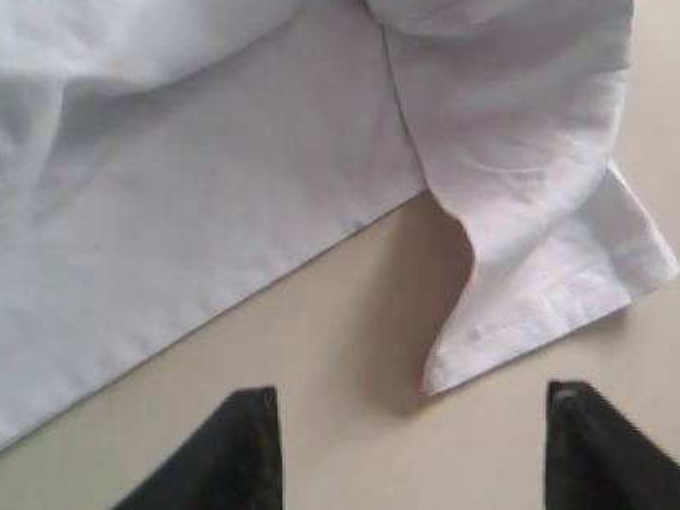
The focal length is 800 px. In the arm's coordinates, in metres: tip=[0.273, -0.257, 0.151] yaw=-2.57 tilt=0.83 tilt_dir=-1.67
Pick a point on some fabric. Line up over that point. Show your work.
Fabric: at (158, 86)
Where the gripper would land: (109, 443)
Gap right in the picture ≈ 0.004 m
Gap up in the picture ≈ 0.121 m
Picture right, in the arm's axes = (cos(yaw), sin(yaw)) = (cos(-2.57), sin(-2.57)) = (-0.841, -0.541)
Picture up, in the arm's axes = (-sin(yaw), cos(yaw)) = (0.541, -0.841)
Move = gap right × picture right + gap up × picture up = 0.004 × (-0.841, -0.541) + 0.121 × (0.541, -0.841) = (0.062, -0.104) m
Goal = tip + move = (0.273, -0.257) + (0.062, -0.104) = (0.335, -0.361) m
Length of the move = √(0.062² + (-0.104)²) = 0.121 m
Lined up before moving (within 0.02 m)? 0.121 ≥ 0.02, so no
